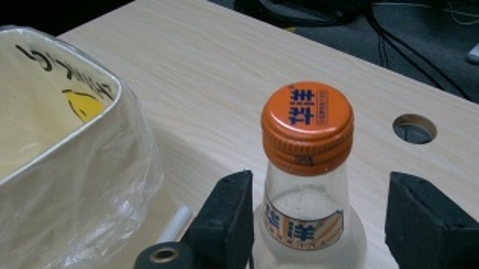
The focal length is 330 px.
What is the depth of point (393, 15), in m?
1.750
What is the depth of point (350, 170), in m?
0.345
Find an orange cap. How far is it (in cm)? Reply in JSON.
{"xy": [306, 117], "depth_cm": 9.4}
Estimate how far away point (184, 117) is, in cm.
40.1
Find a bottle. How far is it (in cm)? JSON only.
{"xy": [309, 227], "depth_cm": 12.0}
